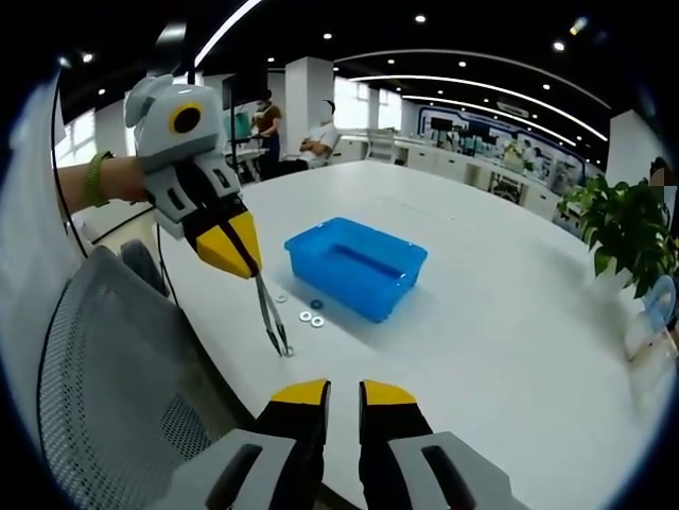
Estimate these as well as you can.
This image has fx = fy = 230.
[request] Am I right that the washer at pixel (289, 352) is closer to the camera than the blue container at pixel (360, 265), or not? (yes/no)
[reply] Yes
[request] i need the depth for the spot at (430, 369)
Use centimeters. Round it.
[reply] 21
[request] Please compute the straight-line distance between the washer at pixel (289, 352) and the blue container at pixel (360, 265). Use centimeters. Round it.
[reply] 18
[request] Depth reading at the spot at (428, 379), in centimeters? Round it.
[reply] 20
